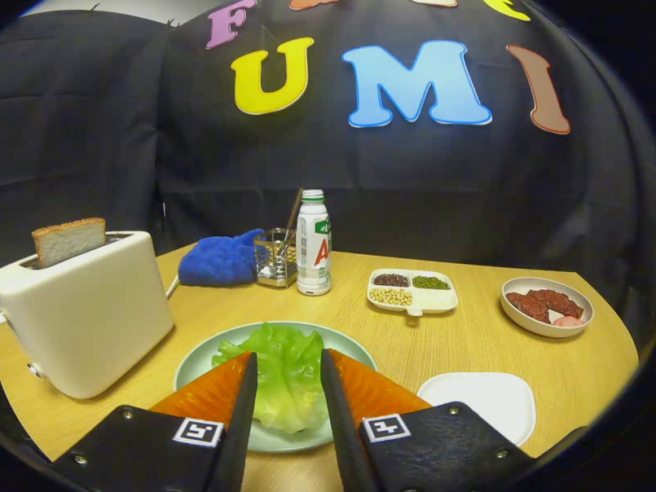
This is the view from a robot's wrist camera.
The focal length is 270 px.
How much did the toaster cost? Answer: Can't tell from the photo.
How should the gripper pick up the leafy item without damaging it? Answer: Gently, with a light grip.
How far is the green plate seen at (192, 362) from where the picture was taken? Answer: About 237 mm
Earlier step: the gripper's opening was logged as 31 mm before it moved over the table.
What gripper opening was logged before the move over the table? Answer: The logged gripper opening was 31 mm.
Estimate the camera's range to the toaster seen at (86, 312). Answer: About 167 mm
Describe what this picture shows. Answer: A gripper reaches over a wooden table holding lettuce on a green plate, a toaster with bread, a blue cloth, a white bottle, and several dishes, with colorful letters on a dark curtain behind.
